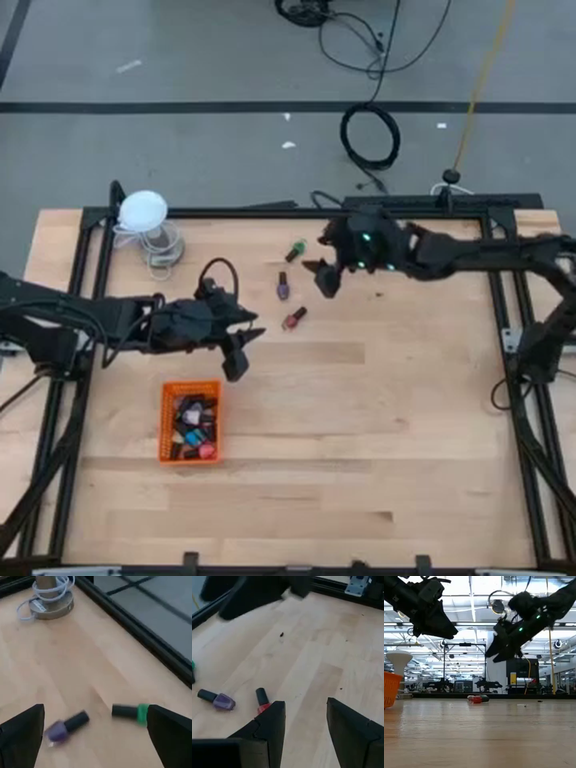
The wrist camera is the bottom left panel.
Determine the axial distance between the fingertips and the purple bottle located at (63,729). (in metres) approximately 0.091 metres
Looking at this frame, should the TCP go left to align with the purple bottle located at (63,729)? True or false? true
